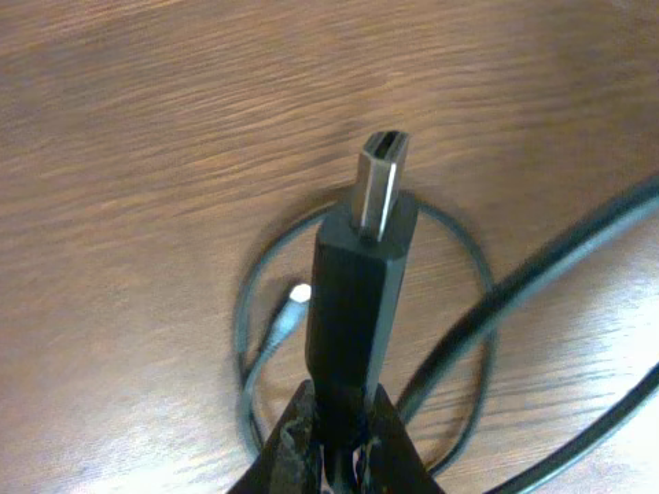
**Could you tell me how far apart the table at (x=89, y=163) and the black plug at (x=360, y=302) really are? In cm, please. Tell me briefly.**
I get 21.6 cm.

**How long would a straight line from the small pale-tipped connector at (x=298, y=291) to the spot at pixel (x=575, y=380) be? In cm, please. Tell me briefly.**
About 16.9 cm apart.

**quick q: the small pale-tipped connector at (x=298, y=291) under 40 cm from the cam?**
Yes.

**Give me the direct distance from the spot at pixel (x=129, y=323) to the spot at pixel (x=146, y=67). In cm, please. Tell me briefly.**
Best guess: 13.8 cm.

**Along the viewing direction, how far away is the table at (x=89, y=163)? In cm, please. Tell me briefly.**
Around 23.8 cm.

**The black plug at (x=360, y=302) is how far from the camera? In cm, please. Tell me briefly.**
It's roughly 7.4 cm from the lens.

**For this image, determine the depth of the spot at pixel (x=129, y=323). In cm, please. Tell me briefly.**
Roughly 25.6 cm.

